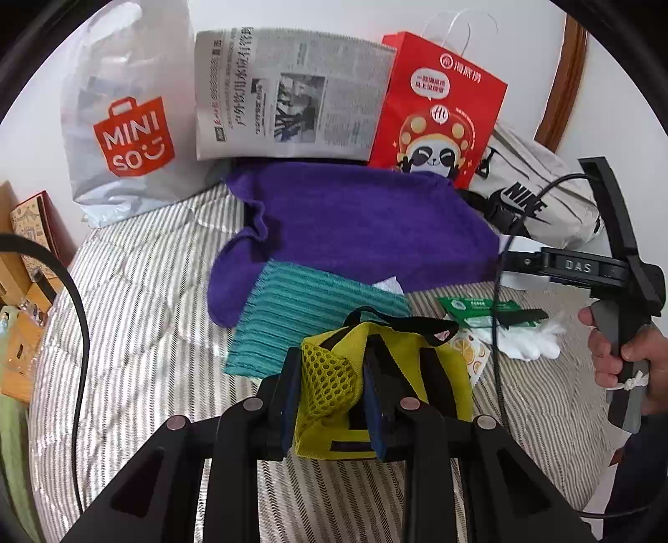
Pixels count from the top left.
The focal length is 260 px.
Query: camera to point (527, 160) distance pls
Result: 346 mm
Query: distance from camera to the newspaper at (288, 96)?
Result: 267 mm
Query: Determine the distance from the teal ribbed cloth at (301, 313) to the lemon-print wrapper at (472, 355).
Result: 164 mm
